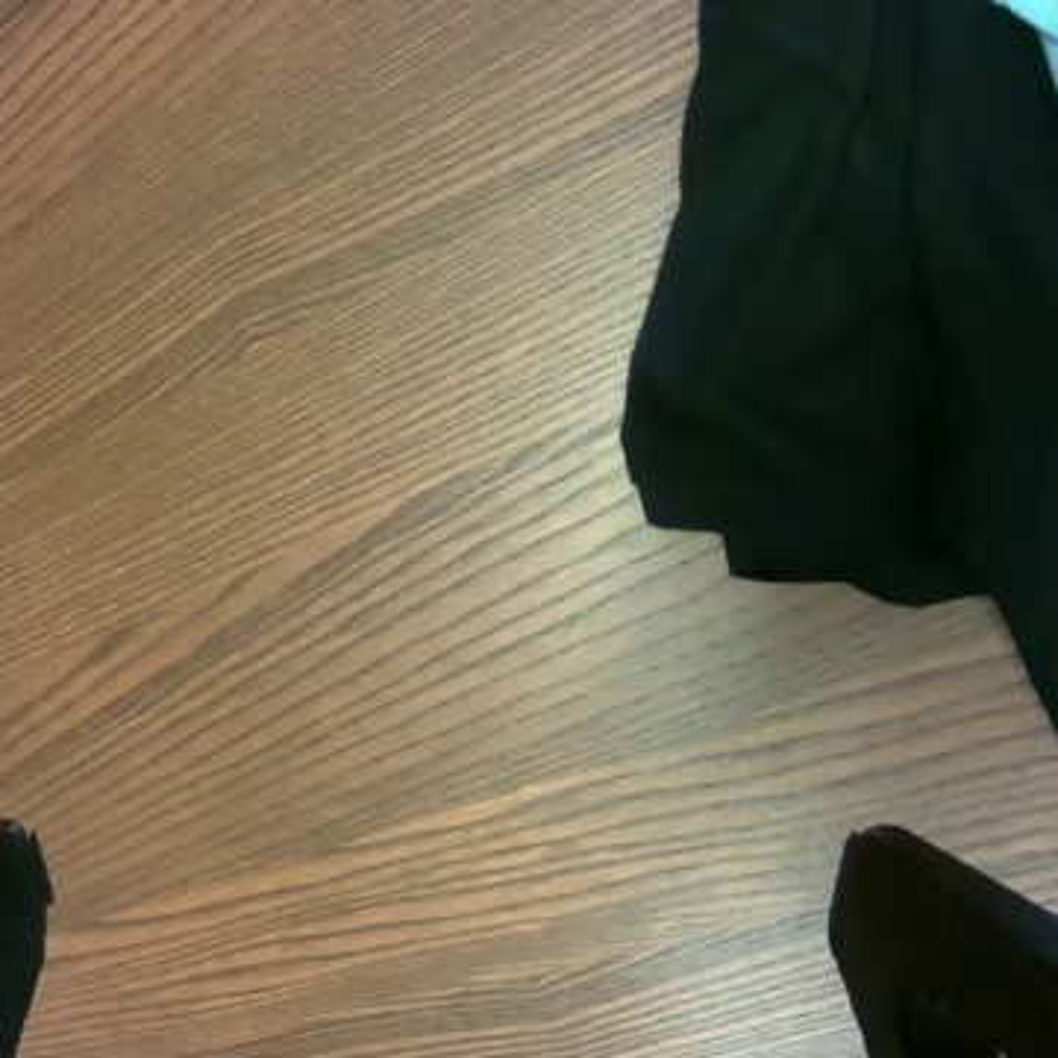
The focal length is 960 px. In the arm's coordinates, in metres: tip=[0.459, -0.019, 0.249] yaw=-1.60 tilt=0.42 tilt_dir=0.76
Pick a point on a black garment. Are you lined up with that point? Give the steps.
Black garment: at (853, 421)
Spot straight below the gripper: (663, 535)
Error right in the picture ≈ 0.058 m
Error up in the picture ≈ 0.040 m
Picture right, in the arm's axes = (cos(yaw), sin(yaw)) = (cos(-1.60), sin(-1.60)) = (-0.029, -1.000)
Picture up, in the arm's axes = (-sin(yaw), cos(yaw)) = (1.000, -0.029)
Move = error right × picture right + error up × picture up = 0.058 × (-0.029, -1.000) + 0.040 × (1.000, -0.029) = (0.038, -0.059) m
Target = tip + move = (0.459, -0.019) + (0.038, -0.059) = (0.497, -0.078) m
Distance to move = √(0.038² + (-0.059)²) = 0.070 m
Lined up (within 0.02 m)? 0.070 ≥ 0.02, so no
